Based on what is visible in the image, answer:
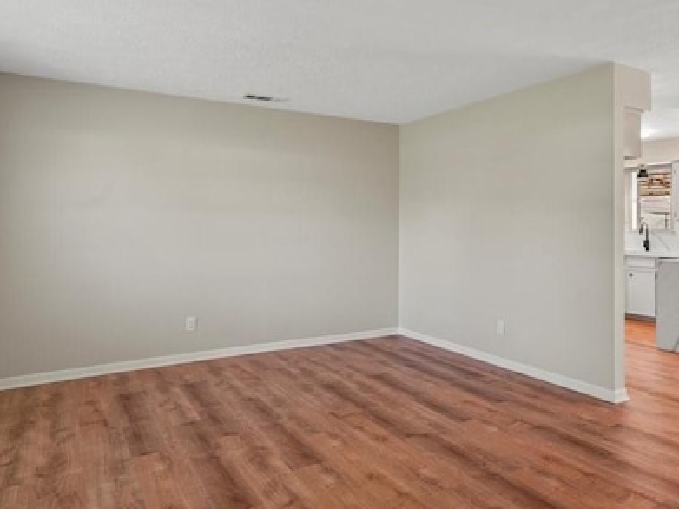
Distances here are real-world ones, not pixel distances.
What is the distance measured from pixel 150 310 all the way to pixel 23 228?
121 centimetres

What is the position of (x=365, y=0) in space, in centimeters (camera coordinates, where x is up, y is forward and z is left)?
(143, 281, -16)

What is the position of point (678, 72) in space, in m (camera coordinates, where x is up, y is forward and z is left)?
(1.46, 3.63, -2.70)

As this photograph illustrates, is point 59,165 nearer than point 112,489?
No

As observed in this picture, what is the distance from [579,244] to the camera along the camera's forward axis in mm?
3813

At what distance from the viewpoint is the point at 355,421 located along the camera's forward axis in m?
3.50

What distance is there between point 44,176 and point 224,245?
5.24ft

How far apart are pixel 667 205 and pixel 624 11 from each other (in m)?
5.23

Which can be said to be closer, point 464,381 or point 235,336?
point 464,381

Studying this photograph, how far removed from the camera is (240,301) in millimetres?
5448

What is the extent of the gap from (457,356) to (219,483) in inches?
116

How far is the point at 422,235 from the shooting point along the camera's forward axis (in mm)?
5837

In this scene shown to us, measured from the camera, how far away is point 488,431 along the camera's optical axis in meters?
3.17

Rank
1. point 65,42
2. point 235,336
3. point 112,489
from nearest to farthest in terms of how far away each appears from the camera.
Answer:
point 112,489
point 65,42
point 235,336

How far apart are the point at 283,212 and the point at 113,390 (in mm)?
2296

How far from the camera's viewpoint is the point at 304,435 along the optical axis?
10.8 feet

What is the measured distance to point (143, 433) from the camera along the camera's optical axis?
3465 mm

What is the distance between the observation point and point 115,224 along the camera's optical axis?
16.2 feet

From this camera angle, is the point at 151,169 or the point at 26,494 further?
the point at 151,169

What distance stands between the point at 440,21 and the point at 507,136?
184 cm

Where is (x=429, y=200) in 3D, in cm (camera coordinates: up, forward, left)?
(62, 571, -107)

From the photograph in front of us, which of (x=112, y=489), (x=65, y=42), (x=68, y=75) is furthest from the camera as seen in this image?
(x=68, y=75)

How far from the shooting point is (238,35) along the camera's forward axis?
3465 millimetres
